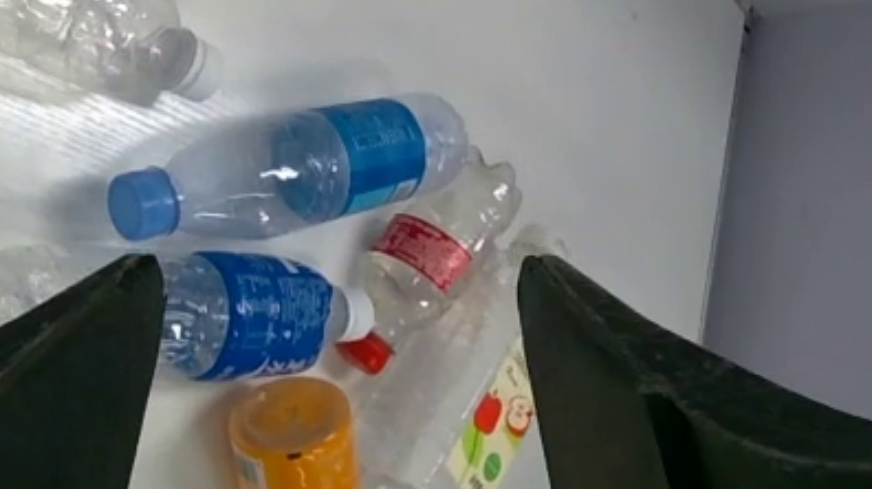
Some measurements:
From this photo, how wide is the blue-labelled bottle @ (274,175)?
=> 5.8 cm
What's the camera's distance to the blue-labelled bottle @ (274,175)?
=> 43.0 cm
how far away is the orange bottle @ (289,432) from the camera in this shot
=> 43.1 cm
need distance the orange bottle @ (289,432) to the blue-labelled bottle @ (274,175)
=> 12.9 cm
